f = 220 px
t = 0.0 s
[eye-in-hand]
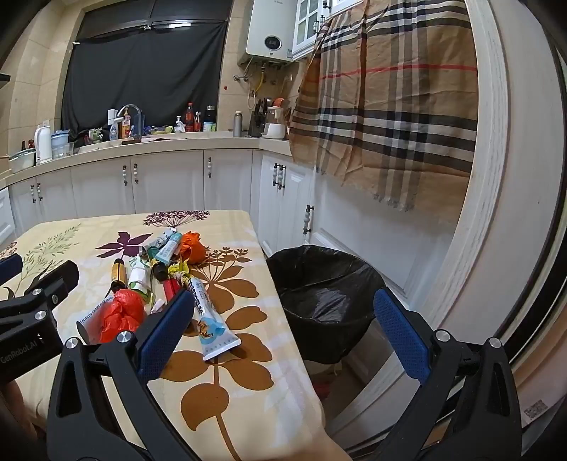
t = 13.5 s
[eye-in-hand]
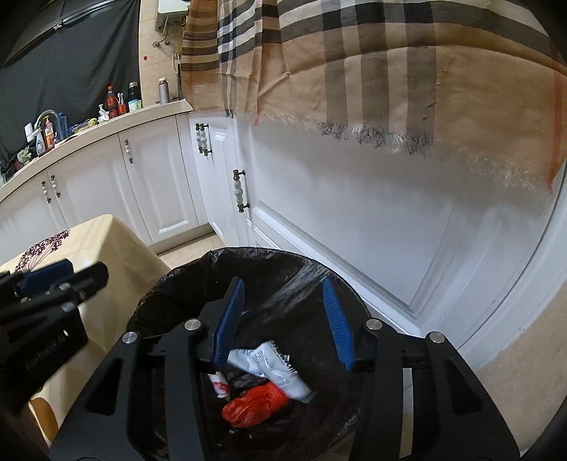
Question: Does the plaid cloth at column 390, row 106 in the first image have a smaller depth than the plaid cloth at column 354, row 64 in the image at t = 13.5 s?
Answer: No

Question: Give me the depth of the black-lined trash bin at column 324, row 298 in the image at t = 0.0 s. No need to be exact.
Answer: Around 0.51 metres

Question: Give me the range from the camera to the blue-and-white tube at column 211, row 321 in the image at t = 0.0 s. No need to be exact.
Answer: Around 0.20 metres

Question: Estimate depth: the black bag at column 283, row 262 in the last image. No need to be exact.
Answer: Around 0.29 metres

